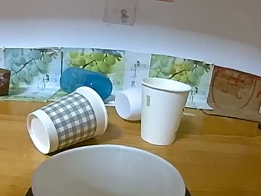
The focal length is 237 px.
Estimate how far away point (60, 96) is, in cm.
51.2
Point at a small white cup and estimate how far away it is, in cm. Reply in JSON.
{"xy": [128, 106], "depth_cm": 38.4}
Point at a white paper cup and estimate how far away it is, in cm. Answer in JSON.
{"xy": [163, 112], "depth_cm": 31.0}
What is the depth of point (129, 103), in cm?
38.1
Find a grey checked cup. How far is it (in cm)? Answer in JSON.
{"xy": [69, 121], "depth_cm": 27.3}
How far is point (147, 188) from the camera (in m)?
0.121
